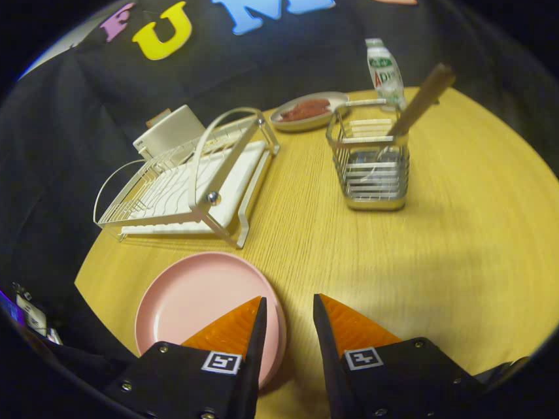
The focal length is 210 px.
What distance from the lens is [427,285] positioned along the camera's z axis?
13.2cm

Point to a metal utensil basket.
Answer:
(371, 168)

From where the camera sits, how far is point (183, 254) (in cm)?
28.1

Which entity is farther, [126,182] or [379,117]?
[126,182]

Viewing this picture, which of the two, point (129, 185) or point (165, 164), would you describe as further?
point (165, 164)

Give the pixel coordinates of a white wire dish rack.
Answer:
[185, 181]

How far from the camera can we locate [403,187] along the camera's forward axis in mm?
183

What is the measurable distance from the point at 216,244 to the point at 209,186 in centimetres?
9.8

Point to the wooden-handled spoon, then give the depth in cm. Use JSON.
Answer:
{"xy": [420, 102], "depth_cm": 8.8}

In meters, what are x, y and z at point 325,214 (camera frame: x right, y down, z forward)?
(0.052, 0.006, 0.235)

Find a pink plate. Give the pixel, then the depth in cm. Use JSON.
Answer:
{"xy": [198, 298], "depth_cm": 20.9}

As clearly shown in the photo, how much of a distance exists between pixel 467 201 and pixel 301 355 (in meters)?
0.238

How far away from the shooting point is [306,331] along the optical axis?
5.80 inches

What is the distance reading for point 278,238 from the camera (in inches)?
9.29

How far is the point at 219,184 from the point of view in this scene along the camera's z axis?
0.228 metres

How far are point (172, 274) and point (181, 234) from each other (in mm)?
106

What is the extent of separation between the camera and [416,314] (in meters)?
0.120

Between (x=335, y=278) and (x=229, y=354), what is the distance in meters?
0.130

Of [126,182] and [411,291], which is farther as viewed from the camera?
[126,182]

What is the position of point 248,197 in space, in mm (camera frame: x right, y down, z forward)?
(-44, -20, 298)

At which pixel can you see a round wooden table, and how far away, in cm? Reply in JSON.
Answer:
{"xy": [453, 234], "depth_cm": 15.0}

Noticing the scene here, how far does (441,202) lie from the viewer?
0.178 metres
